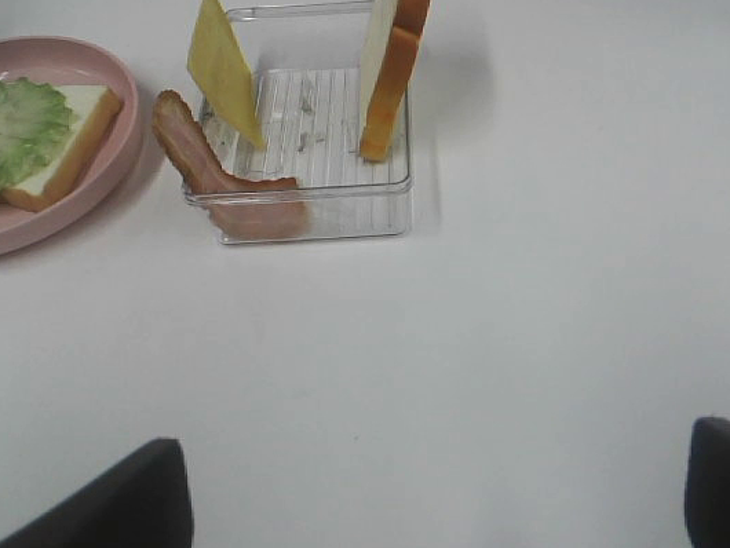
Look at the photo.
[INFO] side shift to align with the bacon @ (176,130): left by 13.4 centimeters
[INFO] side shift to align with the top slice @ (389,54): left by 1.5 centimeters
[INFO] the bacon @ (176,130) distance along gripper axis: 29.7 centimeters
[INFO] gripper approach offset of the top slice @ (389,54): 32.8 centimeters
